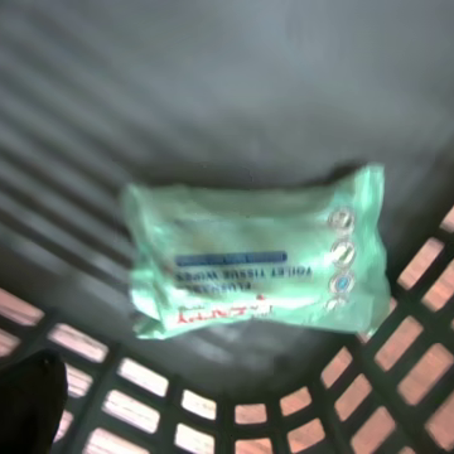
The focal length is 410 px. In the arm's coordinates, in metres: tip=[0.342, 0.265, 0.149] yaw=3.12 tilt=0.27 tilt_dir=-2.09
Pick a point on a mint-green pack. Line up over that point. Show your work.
Mint-green pack: pixel (252, 254)
Going straight down, the gripper lands at: (246, 256)
Offset right in the image ≈ 0.003 m
Offset up in the image ≈ 0.001 m
Image right, in the arm's axes = (cos(yaw), sin(yaw)) = (cos(3.12), sin(3.12)) = (-1.000, 0.022)
Image up, in the arm's axes = (-sin(yaw), cos(yaw)) = (-0.022, -1.000)
Move = offset right · image right + offset up · image up = 0.003 · (-1.000, 0.022) + 0.001 · (-0.022, -1.000) = (-0.003, -0.001) m
New position = tip + move = (0.342, 0.265) + (-0.003, -0.001) = (0.339, 0.264) m
Distance to move = √((-0.003)² + (-0.001)²) = 0.003 m
Lined up before moving (within 0.02 m)? 0.003 < 0.02, so yes
